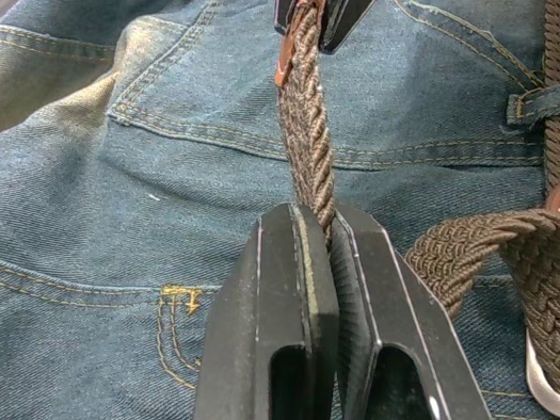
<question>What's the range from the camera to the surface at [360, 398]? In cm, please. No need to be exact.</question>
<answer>6</answer>
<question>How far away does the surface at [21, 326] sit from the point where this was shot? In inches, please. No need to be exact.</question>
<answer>6</answer>
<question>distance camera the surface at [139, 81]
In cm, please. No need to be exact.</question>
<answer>21</answer>
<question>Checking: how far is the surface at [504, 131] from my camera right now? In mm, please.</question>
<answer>154</answer>
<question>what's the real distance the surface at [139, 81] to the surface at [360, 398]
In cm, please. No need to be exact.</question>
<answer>19</answer>
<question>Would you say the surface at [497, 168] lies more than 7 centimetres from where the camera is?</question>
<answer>yes</answer>
